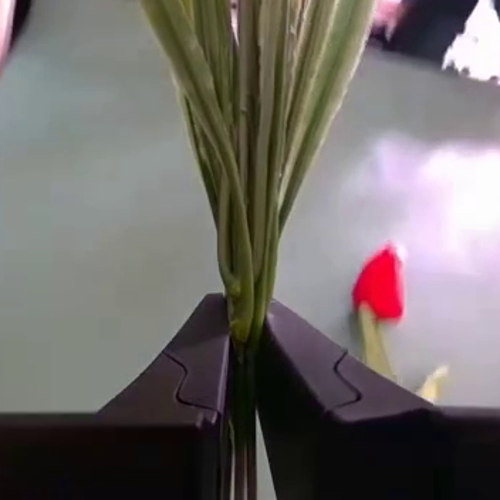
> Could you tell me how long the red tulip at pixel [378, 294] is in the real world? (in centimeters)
around 3.9 cm
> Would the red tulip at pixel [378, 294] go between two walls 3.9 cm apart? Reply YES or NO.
YES
